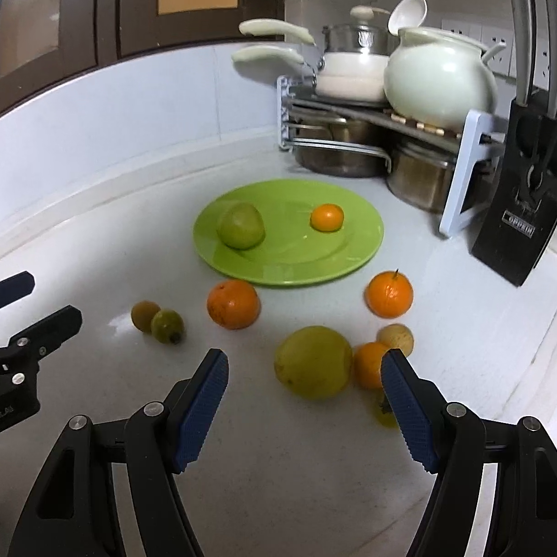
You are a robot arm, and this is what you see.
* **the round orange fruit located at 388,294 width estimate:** 4 cm
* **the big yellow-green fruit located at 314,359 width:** 5 cm
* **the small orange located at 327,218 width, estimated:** 4 cm
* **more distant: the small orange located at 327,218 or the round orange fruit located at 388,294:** The small orange
